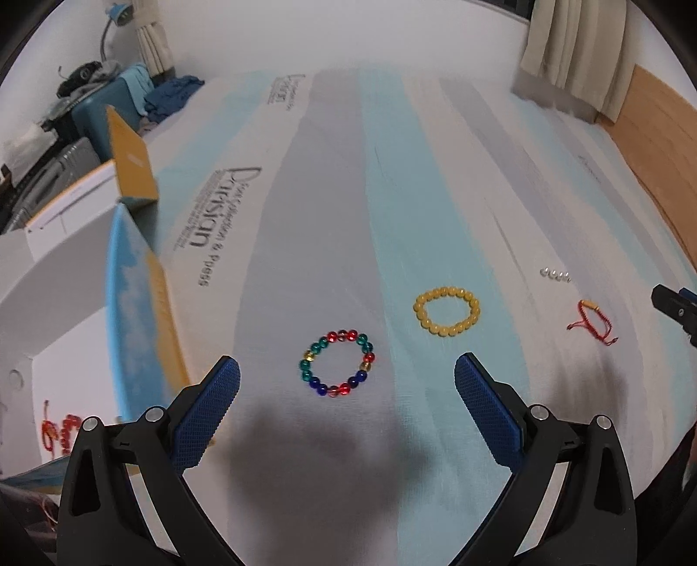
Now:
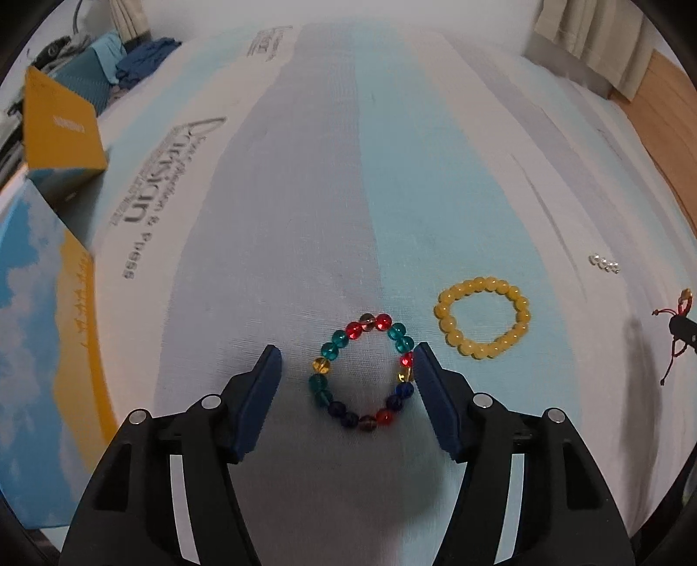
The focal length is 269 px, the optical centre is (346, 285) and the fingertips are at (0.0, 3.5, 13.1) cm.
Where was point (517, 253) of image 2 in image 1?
[474, 270]
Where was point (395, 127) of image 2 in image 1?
[394, 179]
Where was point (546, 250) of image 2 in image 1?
[499, 267]
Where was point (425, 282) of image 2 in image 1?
[408, 290]
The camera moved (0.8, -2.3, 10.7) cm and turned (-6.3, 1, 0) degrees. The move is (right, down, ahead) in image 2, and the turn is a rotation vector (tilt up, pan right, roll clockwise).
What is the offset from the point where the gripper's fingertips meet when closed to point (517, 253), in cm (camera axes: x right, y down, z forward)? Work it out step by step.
Same point in image 1: (474, 270)
Lens distortion: too large to triangulate
Depth by eye ≈ 18.7 cm
Right of the camera ≈ 14.0 cm
Down from the camera ≈ -2.7 cm
From the fingertips = (right, down, depth) − fingertips = (14.0, -2.7, 18.7) − (0.0, 3.5, 13.1) = (14.0, -6.2, 5.6) cm
If I closed now, would that point be between the fingertips? no
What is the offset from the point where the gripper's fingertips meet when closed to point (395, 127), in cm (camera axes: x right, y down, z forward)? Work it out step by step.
Same point in image 1: (394, 179)
Lens distortion: too large to triangulate
Depth by eye ≈ 27.0 cm
Right of the camera ≈ 5.7 cm
Down from the camera ≈ -18.5 cm
From the fingertips = (right, down, depth) − fingertips = (5.7, -18.5, 27.0) − (0.0, 3.5, 13.1) = (5.7, -22.0, 13.9) cm
If I closed now, would that point be between the fingertips? no
